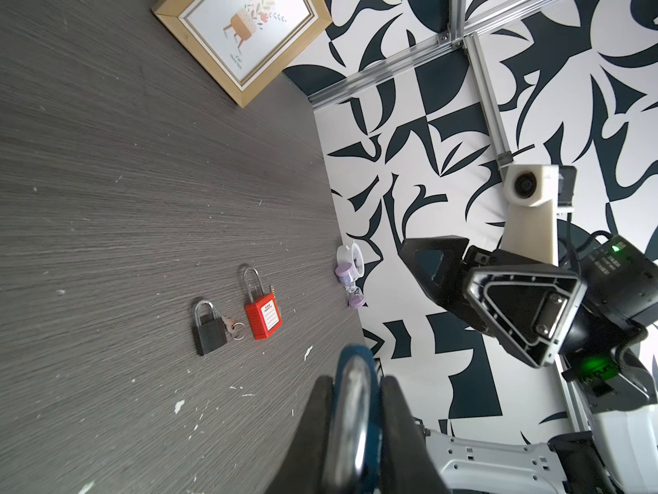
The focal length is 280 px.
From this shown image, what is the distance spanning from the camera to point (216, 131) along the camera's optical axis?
396mm

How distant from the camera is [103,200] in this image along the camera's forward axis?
25.2 cm

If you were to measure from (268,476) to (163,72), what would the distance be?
0.47m

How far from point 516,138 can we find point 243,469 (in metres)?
0.79

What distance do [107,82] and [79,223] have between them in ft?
0.45

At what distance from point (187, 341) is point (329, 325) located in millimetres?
322

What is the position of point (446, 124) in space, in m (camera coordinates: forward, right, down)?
(0.691, 0.313, -0.303)

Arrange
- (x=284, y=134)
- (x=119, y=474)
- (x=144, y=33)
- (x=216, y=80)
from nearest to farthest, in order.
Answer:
1. (x=119, y=474)
2. (x=144, y=33)
3. (x=216, y=80)
4. (x=284, y=134)

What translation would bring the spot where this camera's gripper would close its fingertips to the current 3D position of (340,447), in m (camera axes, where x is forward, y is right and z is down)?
(-0.029, -0.005, -0.003)

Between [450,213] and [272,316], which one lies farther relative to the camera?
[450,213]

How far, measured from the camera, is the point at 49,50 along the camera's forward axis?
0.24 m

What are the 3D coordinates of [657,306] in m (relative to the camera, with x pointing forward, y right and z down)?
(0.201, 0.267, 0.045)

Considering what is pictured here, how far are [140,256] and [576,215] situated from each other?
812mm

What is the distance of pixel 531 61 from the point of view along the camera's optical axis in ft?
1.99

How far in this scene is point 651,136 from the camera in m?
0.53

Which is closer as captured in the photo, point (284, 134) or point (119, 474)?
point (119, 474)

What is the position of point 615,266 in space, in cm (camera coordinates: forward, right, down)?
(21.2, 24.3, 1.5)

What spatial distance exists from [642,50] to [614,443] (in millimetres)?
749

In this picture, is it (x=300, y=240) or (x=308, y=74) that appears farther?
(x=308, y=74)

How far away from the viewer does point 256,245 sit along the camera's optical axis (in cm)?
42.0

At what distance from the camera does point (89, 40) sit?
27.0 cm

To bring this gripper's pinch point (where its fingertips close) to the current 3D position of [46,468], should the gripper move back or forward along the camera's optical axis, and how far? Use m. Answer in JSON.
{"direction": "forward", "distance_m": 0.098}

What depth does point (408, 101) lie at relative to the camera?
2.392ft

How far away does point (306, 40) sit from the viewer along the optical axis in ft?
1.38

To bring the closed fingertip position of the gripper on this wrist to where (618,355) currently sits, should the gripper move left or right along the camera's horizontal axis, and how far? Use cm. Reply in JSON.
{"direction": "right", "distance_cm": 25.6}

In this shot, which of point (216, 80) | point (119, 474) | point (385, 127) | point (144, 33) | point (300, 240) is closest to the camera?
point (119, 474)

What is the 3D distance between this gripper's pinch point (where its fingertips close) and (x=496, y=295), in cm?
15.9
